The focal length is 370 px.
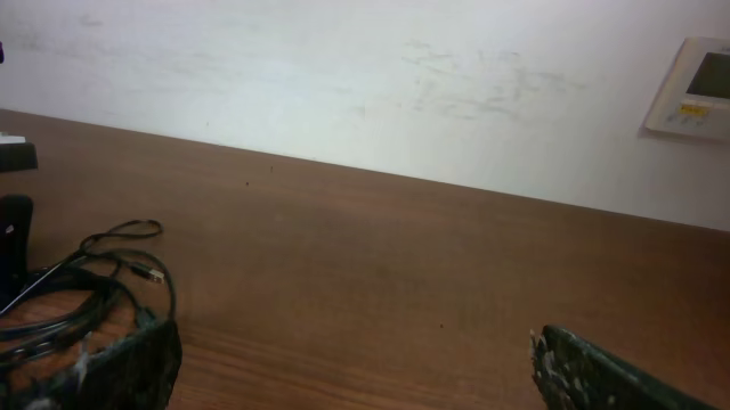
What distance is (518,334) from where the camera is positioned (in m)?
0.341

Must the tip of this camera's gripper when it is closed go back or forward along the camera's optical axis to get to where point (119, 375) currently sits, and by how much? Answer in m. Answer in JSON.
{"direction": "back", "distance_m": 0.024}

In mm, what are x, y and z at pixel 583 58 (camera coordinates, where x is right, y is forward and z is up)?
(309, 511, 204)

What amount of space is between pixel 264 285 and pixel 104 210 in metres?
0.237

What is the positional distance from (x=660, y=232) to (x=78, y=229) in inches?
30.78

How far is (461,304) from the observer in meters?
0.368

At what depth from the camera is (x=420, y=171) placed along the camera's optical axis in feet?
2.043

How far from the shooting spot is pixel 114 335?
0.289 metres

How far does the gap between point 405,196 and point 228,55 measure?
0.357 m

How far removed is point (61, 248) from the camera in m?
0.370

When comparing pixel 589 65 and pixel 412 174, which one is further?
pixel 412 174

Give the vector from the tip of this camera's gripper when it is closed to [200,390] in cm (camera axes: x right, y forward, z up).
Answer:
(-11.3, 16.3, -9.6)

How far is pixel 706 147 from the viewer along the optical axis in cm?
53.8

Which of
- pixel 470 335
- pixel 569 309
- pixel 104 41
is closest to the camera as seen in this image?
pixel 470 335

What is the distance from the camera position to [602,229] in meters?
0.547

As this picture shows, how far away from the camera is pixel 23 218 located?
279 millimetres

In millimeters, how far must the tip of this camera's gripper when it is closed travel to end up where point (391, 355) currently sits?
228

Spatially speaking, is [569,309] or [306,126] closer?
[569,309]

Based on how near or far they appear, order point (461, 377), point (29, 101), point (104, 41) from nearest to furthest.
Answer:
1. point (461, 377)
2. point (104, 41)
3. point (29, 101)

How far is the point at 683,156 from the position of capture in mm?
549

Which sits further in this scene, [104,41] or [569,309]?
[104,41]

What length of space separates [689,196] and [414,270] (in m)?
0.491

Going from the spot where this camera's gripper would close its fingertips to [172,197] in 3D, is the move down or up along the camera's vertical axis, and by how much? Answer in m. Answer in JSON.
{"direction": "up", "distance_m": 0.044}

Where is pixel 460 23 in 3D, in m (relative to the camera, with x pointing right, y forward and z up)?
(0.138, 0.515, 0.254)

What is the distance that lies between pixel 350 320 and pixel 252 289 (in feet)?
0.323

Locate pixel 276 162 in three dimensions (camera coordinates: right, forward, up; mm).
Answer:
(-142, 620, 71)

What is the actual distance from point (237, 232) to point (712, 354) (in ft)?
1.619
